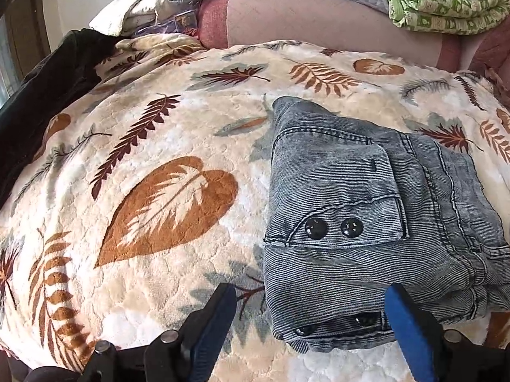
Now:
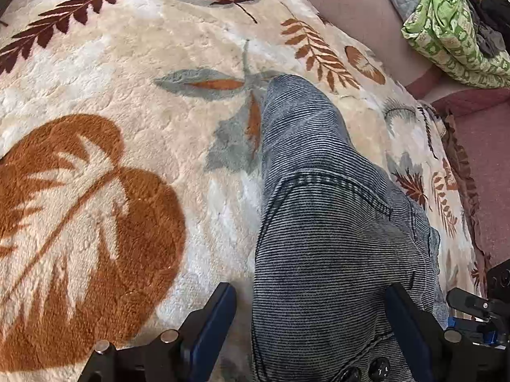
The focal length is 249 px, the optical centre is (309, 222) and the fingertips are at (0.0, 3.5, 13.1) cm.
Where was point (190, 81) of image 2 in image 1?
[233, 128]
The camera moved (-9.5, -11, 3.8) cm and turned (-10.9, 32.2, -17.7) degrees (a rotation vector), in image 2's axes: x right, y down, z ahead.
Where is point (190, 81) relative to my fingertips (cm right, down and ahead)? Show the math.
Match in image 1: (233, 128)
Lens distortion: large, but it mostly cancels out here
With the camera's turn undone = (233, 128) rotated by (10.9, -32.2, 17.7) degrees = (67, -50)
Disparity in y = -50 − 81 = -131 px
Pixels from centre = -50 − 222 = -272 px
Depth = (focal length × move down − pixels from centre × move ahead) / disparity = (249 × (-11) − (-272) × 3.8) / (-131) = (-2739 − (-1033.6)) / (-131) = -1705.4 / (-131) = 13.0 cm
Right of the camera ≈ -7.7 cm
Down from the camera ≈ -9.2 cm
Offset = (right, down, depth) − fingertips = (-7.7, -9.2, 13.0) − (0.0, 3.5, 13.1) = (-7.7, -12.7, -0.1) cm
Would the fingertips close on that exact spot? no
